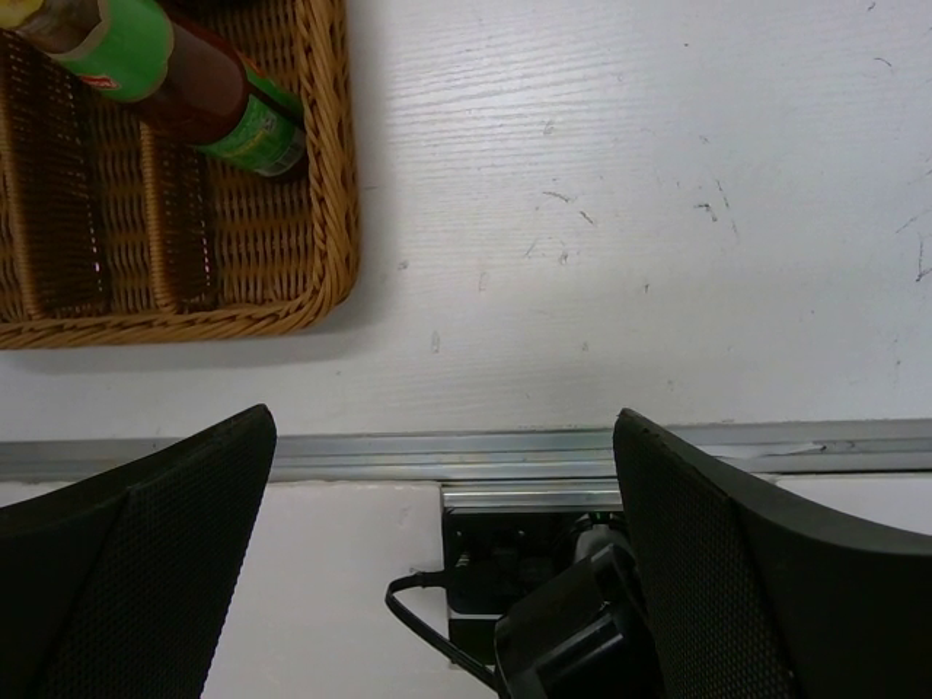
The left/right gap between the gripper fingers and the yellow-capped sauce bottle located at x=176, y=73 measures 111mm left.
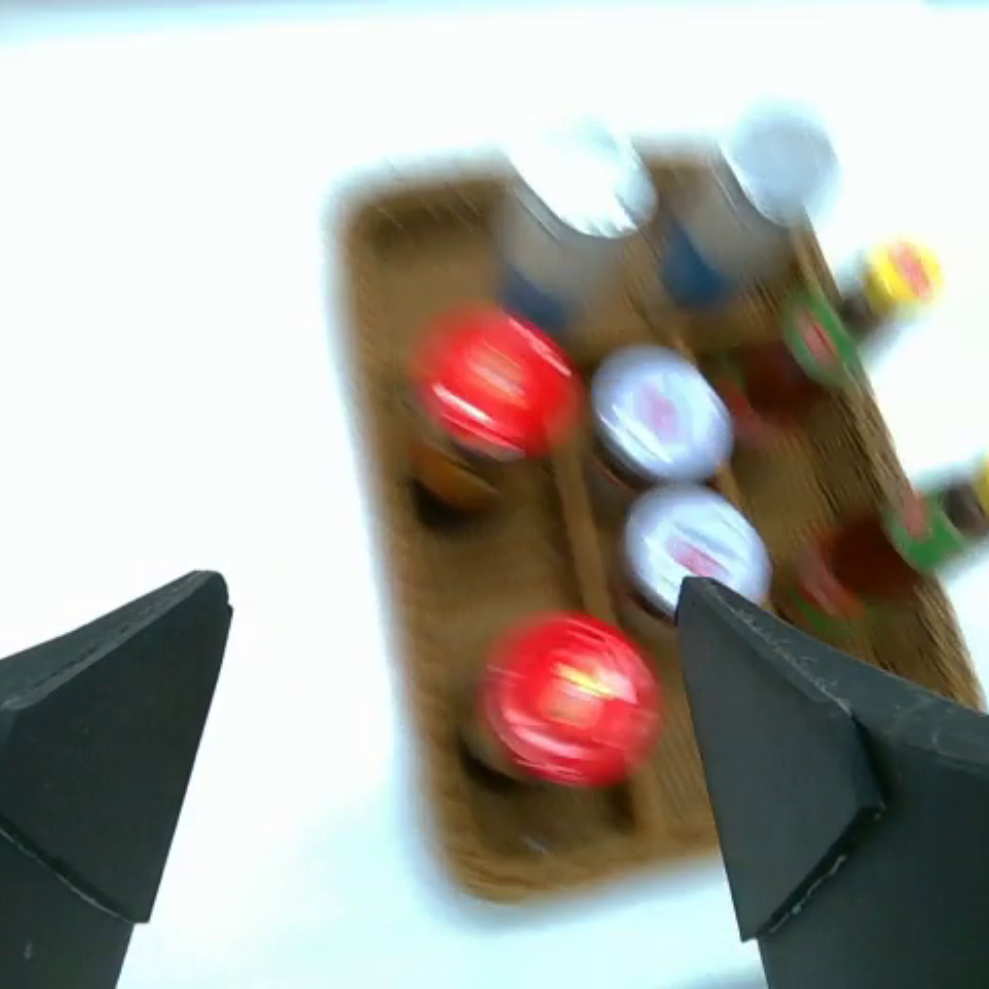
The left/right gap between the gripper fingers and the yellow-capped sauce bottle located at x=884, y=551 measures 190mm right.
